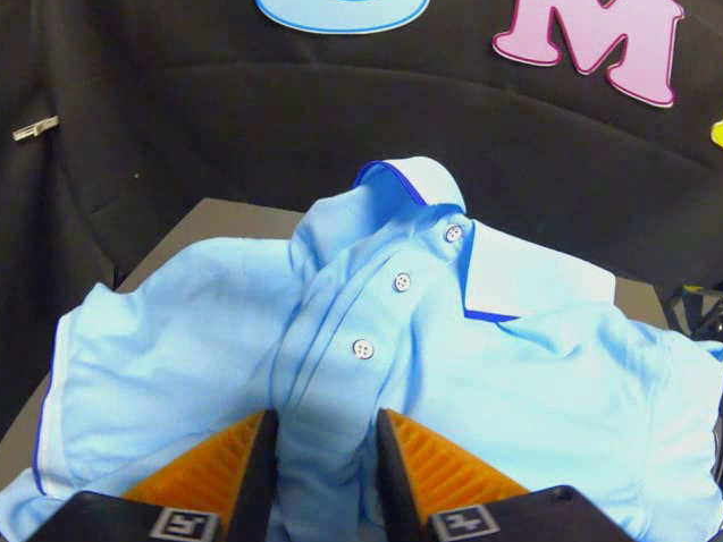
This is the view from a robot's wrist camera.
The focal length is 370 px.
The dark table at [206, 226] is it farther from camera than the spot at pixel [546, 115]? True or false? false
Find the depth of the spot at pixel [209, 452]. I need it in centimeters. about 10.0 cm
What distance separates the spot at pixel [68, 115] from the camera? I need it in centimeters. about 53.3 cm
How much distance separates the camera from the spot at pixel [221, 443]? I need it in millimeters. about 107 mm
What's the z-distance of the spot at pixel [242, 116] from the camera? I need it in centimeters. about 64.2 cm
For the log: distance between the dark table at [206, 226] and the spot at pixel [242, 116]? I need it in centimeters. about 50.7 cm
